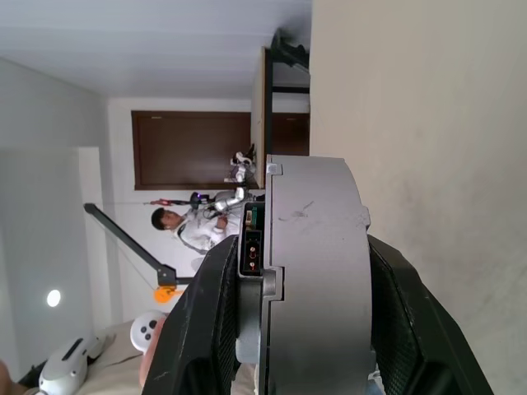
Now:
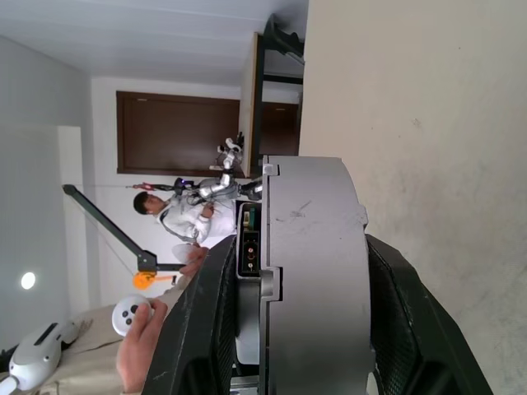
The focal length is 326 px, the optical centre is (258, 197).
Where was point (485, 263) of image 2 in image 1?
[486, 268]
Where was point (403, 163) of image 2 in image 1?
[405, 173]
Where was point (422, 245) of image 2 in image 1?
[427, 252]
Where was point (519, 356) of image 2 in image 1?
[522, 358]
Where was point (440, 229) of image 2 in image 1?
[443, 236]
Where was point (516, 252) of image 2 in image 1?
[513, 256]
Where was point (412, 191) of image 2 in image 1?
[415, 200]
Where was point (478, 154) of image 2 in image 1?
[472, 164]
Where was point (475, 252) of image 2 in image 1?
[476, 257]
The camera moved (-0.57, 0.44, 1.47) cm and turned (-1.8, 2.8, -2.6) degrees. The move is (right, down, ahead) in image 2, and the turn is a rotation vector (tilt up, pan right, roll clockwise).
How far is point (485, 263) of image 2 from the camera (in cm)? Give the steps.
Same point in image 1: (486, 268)
Lens distortion: small
Without the rotation = (486, 268) rotated by (1.8, -2.8, 2.6) degrees = (459, 265)
Shift in x = 459 - 485 = -26 px
Pixels from centre = 459 - 258 = 201 px
Depth = (focal length × move right - pixels from centre × move ahead) / shift = (326 × (-0.57) - 201 × 1.47) / (-26) = (-185.82 - 295.47) / (-26) = -481.29 / (-26) = 18.5 cm
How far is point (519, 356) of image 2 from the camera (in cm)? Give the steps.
Same point in image 1: (522, 358)
Lens distortion: small
Without the rotation = (522, 358) rotated by (1.8, -2.8, 2.6) degrees = (486, 351)
Shift in x = 486 - 519 = -33 px
Pixels from centre = 486 - 258 = 228 px
Depth = (focal length × move right - pixels from centre × move ahead) / shift = (326 × (-0.57) - 228 × 1.47) / (-33) = (-185.82 - 335.16) / (-33) = -520.98 / (-33) = 15.8 cm
